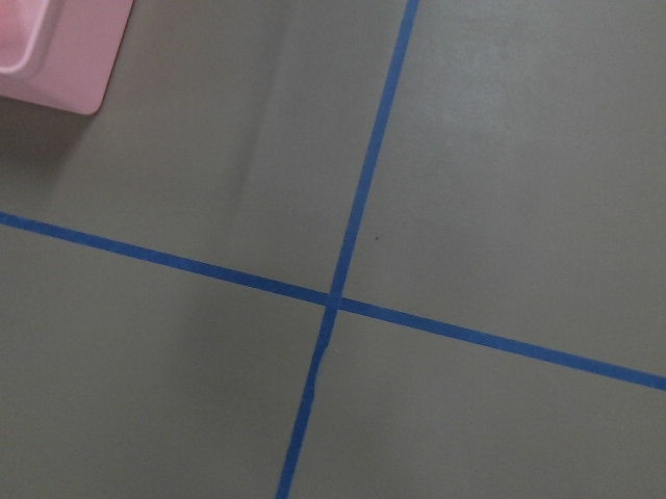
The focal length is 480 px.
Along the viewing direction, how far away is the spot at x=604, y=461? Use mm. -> Roughly 357 mm.
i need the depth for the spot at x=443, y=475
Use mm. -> It's 362 mm away.
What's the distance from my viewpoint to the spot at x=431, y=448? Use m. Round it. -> Looks like 0.36 m.
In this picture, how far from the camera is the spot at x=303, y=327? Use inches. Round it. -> I'd estimate 15 in.
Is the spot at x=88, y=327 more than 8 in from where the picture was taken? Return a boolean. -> true
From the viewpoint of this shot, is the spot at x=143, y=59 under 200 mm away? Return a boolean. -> false
